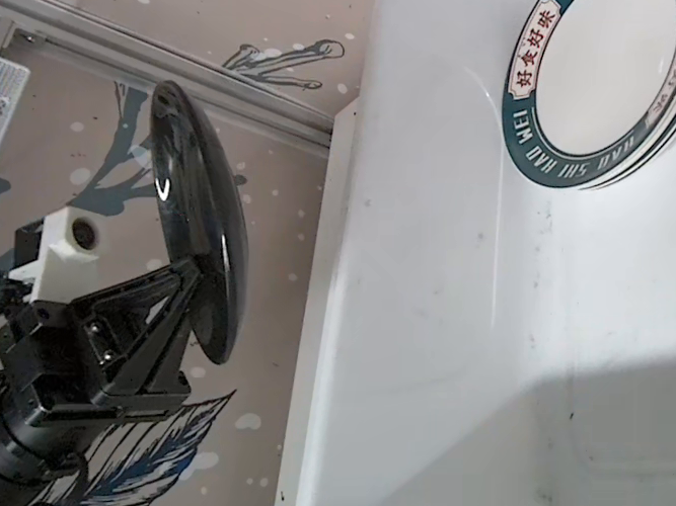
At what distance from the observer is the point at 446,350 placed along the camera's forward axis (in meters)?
0.442

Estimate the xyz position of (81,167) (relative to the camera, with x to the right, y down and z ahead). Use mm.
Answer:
(-253, -92, 842)

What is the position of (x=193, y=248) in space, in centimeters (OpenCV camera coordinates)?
(-8.4, -0.6, 49.0)

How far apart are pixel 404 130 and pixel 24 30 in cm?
51.8

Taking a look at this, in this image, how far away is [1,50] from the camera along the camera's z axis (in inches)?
31.83

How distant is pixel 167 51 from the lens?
2.877 feet

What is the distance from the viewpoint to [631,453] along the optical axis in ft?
1.208

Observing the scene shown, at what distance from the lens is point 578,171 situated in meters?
0.417

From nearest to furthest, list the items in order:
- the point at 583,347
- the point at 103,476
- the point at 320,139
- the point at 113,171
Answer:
1. the point at 583,347
2. the point at 103,476
3. the point at 113,171
4. the point at 320,139

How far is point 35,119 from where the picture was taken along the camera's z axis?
2.735 feet

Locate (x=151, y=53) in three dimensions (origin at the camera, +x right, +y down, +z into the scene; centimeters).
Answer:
(-20.0, -22.0, 87.2)

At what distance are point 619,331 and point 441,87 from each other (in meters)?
0.206

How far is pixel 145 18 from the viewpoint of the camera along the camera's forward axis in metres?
0.833

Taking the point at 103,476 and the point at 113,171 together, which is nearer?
the point at 103,476

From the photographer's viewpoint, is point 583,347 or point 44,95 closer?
point 583,347

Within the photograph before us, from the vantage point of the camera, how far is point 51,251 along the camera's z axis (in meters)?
0.531

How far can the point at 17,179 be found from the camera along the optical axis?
0.814 m

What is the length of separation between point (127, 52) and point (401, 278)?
54.7cm

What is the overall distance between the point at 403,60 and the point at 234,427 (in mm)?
502

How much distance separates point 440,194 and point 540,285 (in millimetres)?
92

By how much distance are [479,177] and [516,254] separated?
2.30 inches

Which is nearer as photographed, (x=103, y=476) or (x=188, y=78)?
(x=103, y=476)

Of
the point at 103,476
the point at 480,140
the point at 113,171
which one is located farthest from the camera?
the point at 113,171
